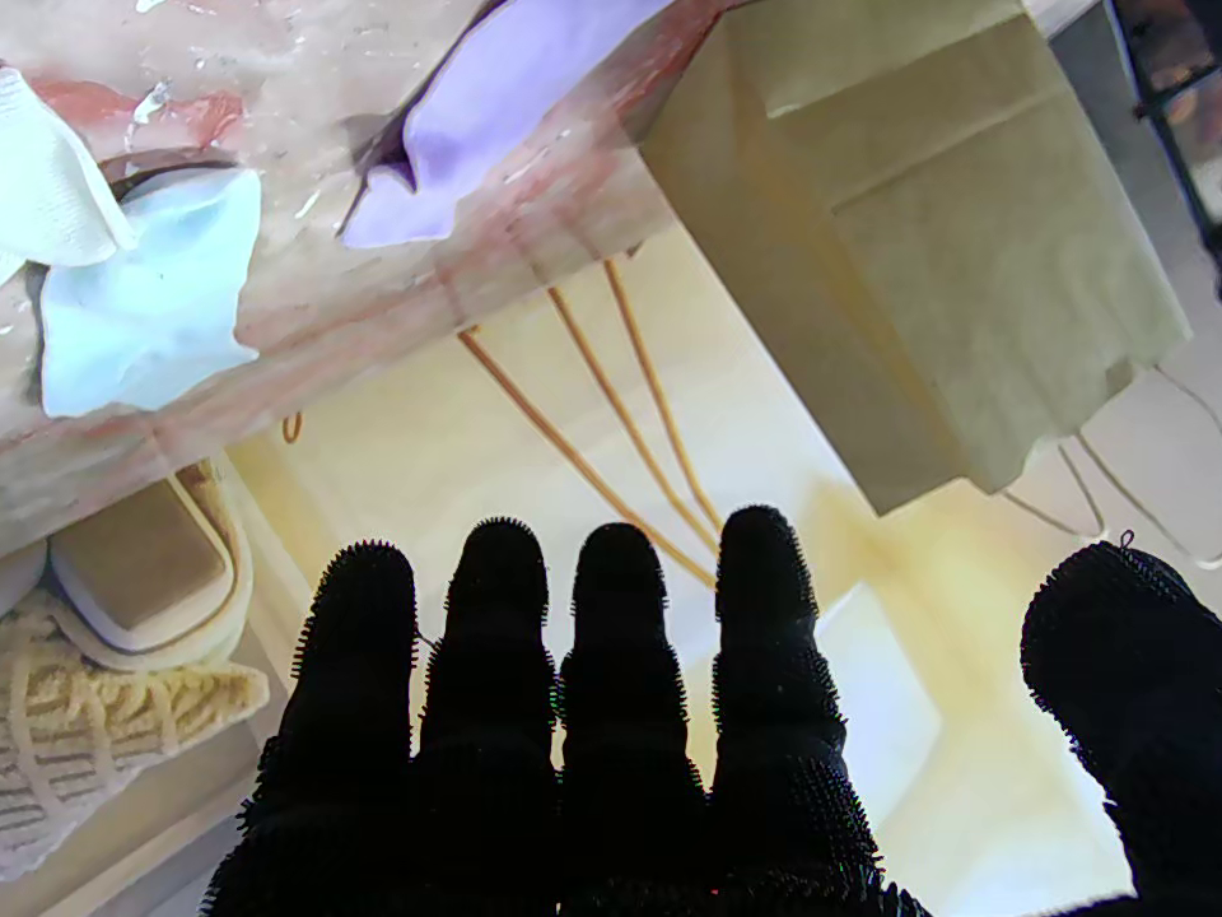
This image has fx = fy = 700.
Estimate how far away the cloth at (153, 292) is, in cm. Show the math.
Actual size ≈ 7.7 cm
Opposite edges: (41, 292), (238, 292)
Size in pixels = 238 - 41 = 197 px
Depth = focal length × actual size / size in pixels = 700 × 7.7 / 197 = 27.4 cm
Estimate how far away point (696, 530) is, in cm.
70.8
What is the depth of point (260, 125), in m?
0.224
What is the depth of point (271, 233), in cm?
28.6
